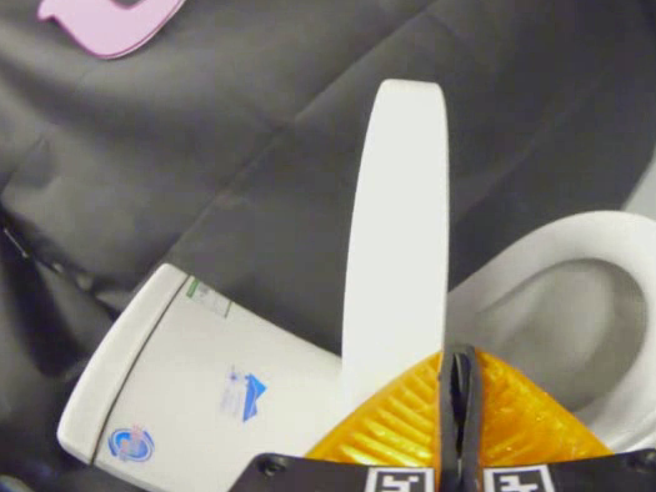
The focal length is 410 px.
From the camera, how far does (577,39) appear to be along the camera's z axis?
57.9cm

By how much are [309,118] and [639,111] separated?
2.296ft

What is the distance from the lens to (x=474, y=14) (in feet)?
1.847

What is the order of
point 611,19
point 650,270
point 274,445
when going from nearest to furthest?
point 650,270 < point 274,445 < point 611,19

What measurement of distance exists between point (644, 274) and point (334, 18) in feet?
1.998

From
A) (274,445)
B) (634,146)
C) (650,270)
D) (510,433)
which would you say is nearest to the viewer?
(510,433)

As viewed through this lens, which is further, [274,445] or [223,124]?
[223,124]

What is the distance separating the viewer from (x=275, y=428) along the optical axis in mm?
412

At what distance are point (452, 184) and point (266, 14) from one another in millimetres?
471

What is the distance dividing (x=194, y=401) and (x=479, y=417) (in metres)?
0.366

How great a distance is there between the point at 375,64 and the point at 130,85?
1.440ft

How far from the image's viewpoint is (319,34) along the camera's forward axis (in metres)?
0.583

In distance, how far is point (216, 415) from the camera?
0.386 metres

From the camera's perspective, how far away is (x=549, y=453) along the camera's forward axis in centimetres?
7.6

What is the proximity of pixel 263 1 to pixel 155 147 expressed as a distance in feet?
1.079

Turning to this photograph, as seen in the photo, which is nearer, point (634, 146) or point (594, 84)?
point (594, 84)

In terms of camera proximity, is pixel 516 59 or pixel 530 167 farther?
pixel 530 167

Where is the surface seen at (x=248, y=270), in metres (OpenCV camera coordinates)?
(-0.150, 0.053, 0.747)

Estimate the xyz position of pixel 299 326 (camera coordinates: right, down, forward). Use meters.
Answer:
(-0.064, 0.180, 0.798)

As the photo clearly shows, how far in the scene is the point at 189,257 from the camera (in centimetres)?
73.3

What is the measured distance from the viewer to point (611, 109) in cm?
64.0

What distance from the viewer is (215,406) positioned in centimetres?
39.5

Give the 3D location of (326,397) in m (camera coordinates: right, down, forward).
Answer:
(-0.015, 0.215, 0.483)
